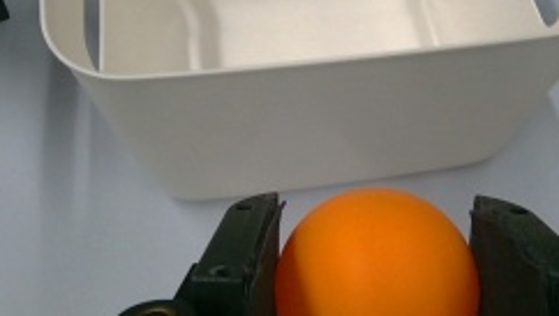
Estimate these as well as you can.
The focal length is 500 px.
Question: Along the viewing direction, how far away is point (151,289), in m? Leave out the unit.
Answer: 0.314

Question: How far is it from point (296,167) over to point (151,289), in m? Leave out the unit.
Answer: 0.119

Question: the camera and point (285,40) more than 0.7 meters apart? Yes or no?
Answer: No.

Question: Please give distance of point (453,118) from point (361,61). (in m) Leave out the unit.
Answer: 0.089

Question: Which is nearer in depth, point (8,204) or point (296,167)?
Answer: point (296,167)

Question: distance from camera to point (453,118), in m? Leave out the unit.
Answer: 0.269

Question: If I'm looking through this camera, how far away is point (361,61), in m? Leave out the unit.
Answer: 0.207

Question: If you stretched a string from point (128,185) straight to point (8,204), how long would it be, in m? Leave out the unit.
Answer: 0.077

